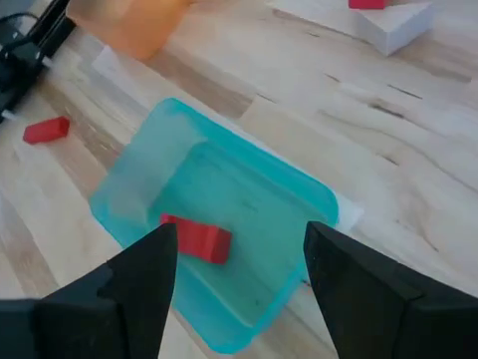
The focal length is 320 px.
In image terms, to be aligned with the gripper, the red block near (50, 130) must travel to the right.
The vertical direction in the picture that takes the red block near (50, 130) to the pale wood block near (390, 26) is up.
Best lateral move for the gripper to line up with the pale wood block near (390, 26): right.
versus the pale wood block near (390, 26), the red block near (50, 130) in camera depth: farther
